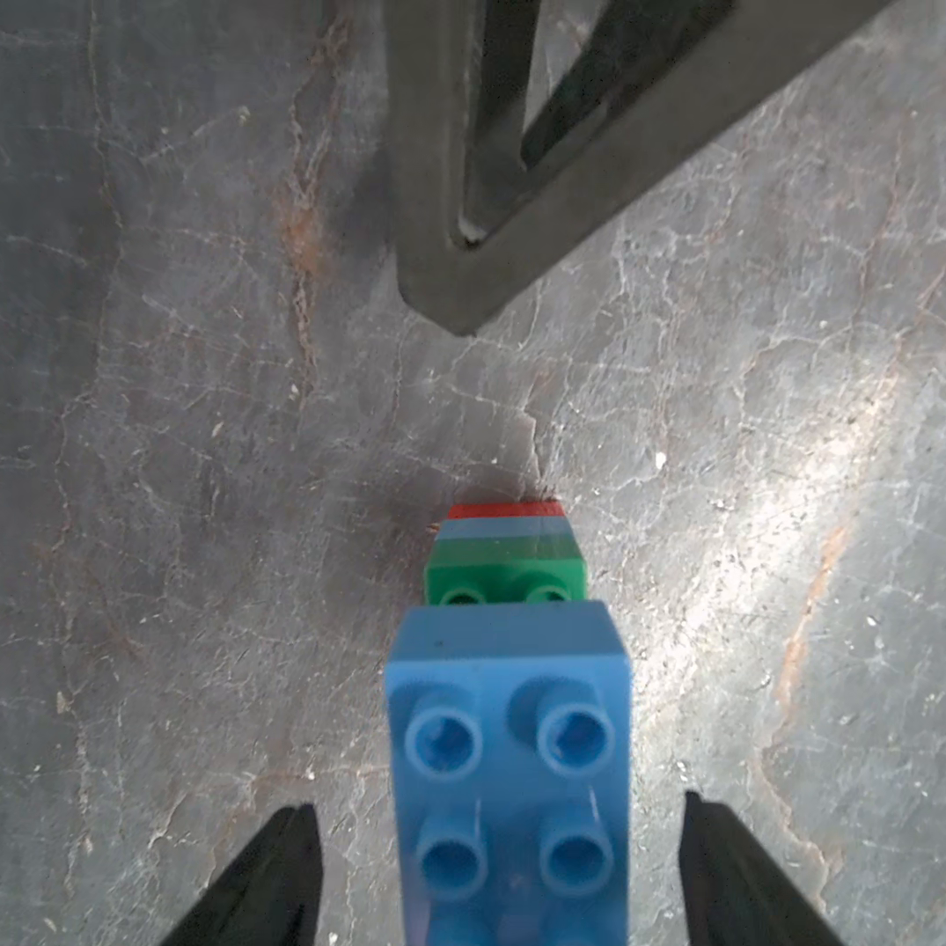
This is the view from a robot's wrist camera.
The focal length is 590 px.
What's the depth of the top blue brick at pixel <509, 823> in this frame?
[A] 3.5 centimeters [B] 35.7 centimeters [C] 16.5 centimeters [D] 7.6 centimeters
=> D
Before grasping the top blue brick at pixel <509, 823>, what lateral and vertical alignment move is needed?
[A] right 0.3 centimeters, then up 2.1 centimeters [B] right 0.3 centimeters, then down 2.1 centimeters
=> A
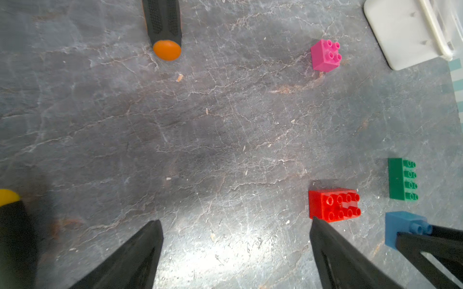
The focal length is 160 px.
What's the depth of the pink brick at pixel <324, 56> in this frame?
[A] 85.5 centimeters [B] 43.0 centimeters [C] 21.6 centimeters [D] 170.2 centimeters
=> C
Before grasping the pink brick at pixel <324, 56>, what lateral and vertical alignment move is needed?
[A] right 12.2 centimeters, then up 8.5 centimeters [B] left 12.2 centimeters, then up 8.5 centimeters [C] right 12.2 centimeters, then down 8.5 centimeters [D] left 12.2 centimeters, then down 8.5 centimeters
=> A
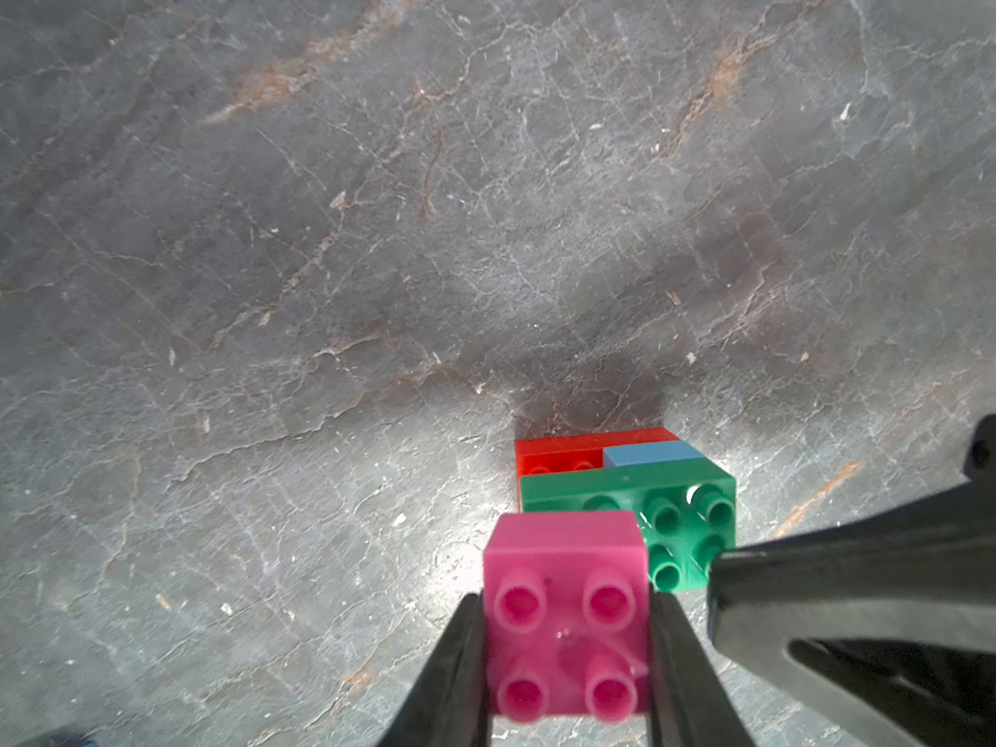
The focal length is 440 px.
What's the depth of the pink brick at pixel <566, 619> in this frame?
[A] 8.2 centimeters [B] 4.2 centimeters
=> A
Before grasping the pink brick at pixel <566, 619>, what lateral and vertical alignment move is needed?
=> Right 0.1 centimeters, then up 1.4 centimeters.
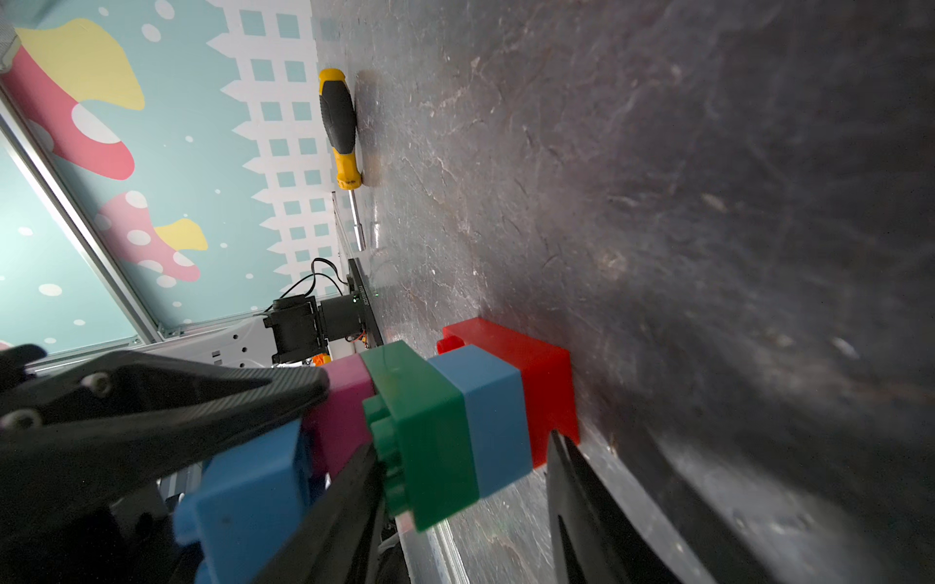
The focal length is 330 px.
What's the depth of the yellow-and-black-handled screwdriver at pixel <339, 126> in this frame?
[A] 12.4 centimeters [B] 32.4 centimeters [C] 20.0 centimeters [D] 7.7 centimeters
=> B
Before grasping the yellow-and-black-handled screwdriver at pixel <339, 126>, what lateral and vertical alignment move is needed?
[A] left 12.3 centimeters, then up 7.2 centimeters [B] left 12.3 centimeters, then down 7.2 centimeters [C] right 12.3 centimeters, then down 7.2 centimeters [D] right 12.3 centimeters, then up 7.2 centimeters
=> A
